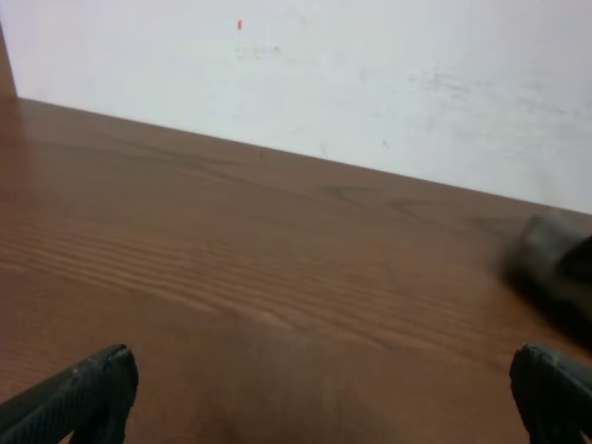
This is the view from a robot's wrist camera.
The photo places the spot at (x=306, y=131) at a depth of 589 millimeters.
Between the spot at (x=149, y=106) and the spot at (x=233, y=381), the one that lies farther from the camera is the spot at (x=149, y=106).
Along the camera's viewing axis, the spot at (x=41, y=120) is 596 millimeters out.
The actual distance between the spot at (x=299, y=26) and the spot at (x=306, y=131) is close to 140 millimeters.
Between the spot at (x=299, y=26) and the spot at (x=9, y=310), the more distant from the lens is the spot at (x=299, y=26).
The spot at (x=40, y=217) sits 404 millimeters from the camera.
